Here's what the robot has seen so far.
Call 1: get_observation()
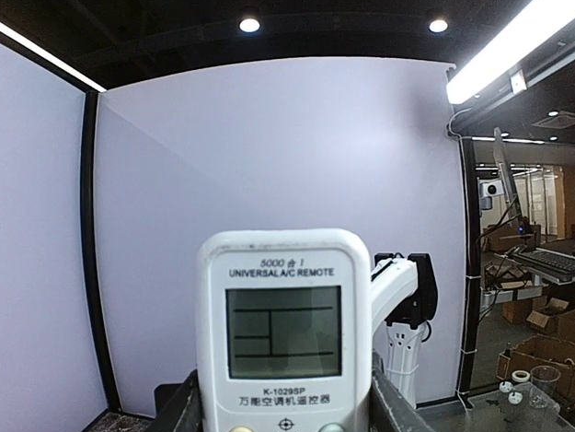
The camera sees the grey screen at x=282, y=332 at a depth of 3.2 inches.
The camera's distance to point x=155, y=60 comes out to 111.0 inches.
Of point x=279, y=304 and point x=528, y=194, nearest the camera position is point x=279, y=304.
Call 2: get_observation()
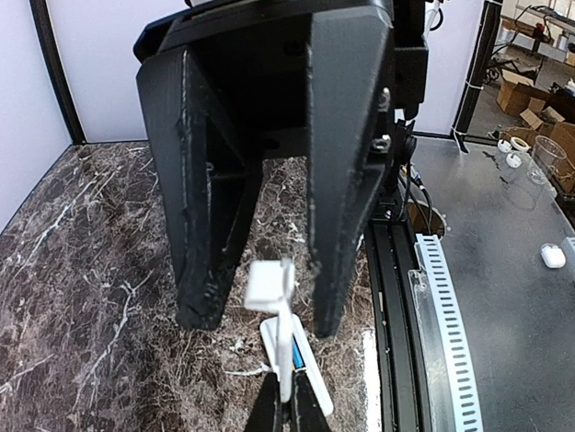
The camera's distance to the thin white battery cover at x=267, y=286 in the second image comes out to 2.5 inches.
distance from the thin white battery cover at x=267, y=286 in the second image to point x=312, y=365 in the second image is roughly 11.7 inches
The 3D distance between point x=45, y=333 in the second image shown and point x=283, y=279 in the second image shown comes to 18.2 inches.
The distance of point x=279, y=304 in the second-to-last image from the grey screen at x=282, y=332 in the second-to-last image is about 0.3 inches.
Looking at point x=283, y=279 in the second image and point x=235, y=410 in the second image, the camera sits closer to point x=283, y=279 in the second image.
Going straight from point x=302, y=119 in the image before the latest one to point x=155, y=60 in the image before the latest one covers 112.7 inches.
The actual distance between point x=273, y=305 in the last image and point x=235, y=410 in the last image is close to 12.2 inches.
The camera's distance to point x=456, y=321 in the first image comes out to 27.6 inches.
